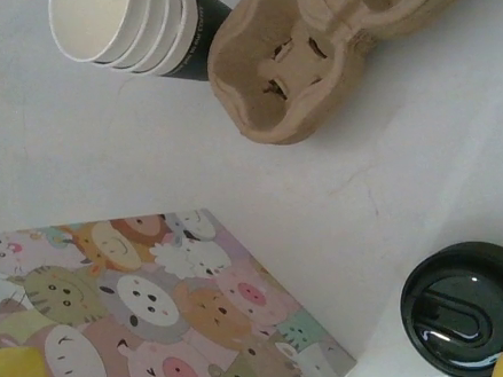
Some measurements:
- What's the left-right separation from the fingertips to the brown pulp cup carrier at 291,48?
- Just about 1.8cm right.
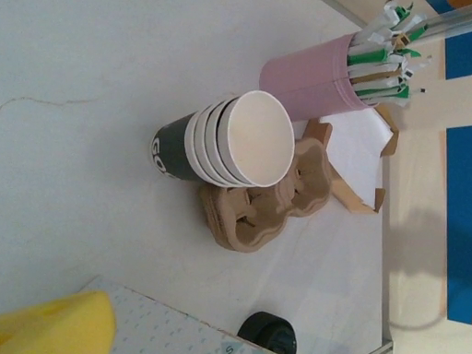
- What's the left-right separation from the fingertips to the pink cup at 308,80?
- Just about 2.4cm right.
